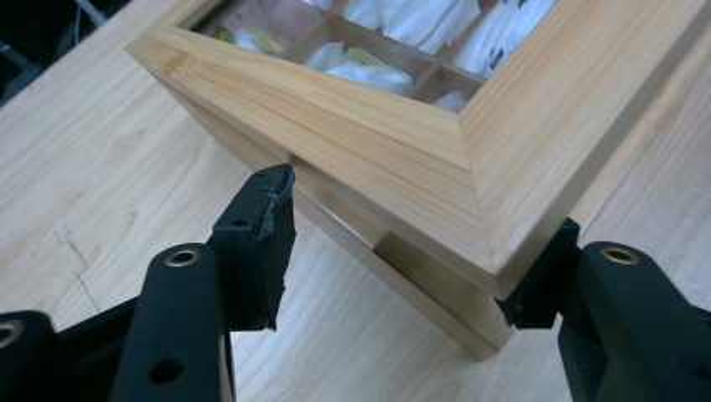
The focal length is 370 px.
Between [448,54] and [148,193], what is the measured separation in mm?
226

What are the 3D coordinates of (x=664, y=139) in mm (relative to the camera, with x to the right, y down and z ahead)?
(162, -32, 189)

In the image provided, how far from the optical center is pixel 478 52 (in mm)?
150

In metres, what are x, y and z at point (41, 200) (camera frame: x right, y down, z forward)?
(-0.251, -0.001, 0.288)

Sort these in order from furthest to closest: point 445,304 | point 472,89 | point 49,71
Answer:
point 49,71
point 472,89
point 445,304

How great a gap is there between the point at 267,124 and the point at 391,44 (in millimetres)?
84

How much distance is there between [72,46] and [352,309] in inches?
81.90

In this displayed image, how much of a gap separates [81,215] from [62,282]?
0.05m

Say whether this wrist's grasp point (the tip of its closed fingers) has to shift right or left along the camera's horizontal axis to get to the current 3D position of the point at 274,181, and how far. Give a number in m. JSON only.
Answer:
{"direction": "left", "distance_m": 0.032}

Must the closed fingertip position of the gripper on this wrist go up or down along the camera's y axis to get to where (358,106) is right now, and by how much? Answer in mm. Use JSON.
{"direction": "up", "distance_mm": 28}

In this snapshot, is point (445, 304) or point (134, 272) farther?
point (134, 272)

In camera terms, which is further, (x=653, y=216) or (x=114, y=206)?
(x=114, y=206)

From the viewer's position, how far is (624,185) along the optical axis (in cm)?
18.5

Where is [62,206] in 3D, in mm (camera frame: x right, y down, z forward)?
(-225, 4, 278)

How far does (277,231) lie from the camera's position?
9.0 cm

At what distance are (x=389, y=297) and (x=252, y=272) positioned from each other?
0.12 m

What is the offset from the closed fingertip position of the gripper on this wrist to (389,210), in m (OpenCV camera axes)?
(-0.002, 0.000, -0.032)

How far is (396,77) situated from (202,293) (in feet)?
0.44

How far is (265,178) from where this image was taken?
3.95 inches

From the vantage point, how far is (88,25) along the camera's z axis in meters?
1.66

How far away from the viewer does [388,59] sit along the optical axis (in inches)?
6.64

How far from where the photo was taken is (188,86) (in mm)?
160

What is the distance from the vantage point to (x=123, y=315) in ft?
0.23

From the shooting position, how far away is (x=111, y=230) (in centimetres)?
25.6

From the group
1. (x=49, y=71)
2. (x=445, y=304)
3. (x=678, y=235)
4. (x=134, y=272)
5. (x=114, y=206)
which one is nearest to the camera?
(x=445, y=304)

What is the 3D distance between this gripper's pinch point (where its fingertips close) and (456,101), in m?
0.07
